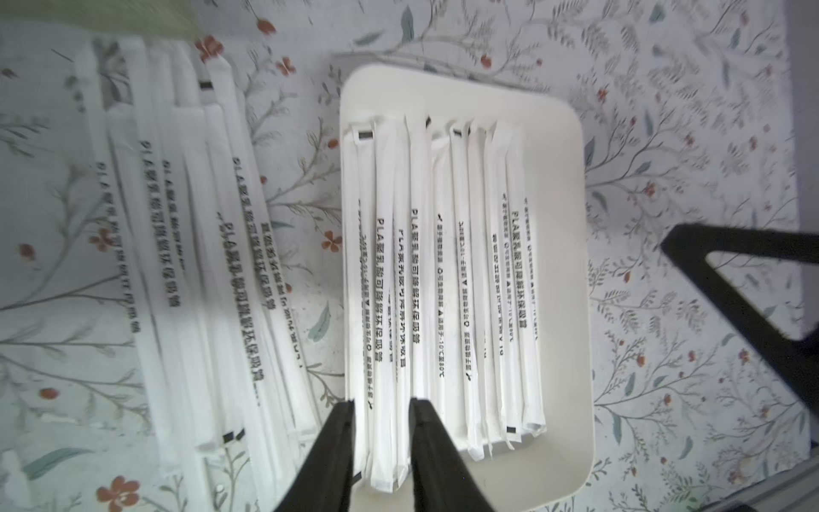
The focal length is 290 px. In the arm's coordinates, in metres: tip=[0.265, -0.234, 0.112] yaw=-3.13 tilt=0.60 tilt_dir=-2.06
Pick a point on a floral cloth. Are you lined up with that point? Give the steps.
Floral cloth: pixel (669, 73)
Going straight down, the gripper lands at: (345, 345)
Error right in the image ≈ 0.347 m
Error up in the image ≈ 0.237 m
Image right, in the arm's axes = (cos(yaw), sin(yaw)) = (cos(-3.13), sin(-3.13)) = (-1.000, -0.012)
Image up, in the arm's axes = (-sin(yaw), cos(yaw)) = (0.012, -1.000)
Move = error right × image right + error up × image up = 0.347 × (-1.000, -0.012) + 0.237 × (0.012, -1.000) = (-0.344, -0.241) m
Goal = tip + move = (0.265, -0.234) + (-0.344, -0.241) = (-0.079, -0.475) m
Length of the move = √((-0.344)² + (-0.241)²) = 0.420 m
Lined up (within 0.02 m)? 0.420 ≥ 0.02, so no
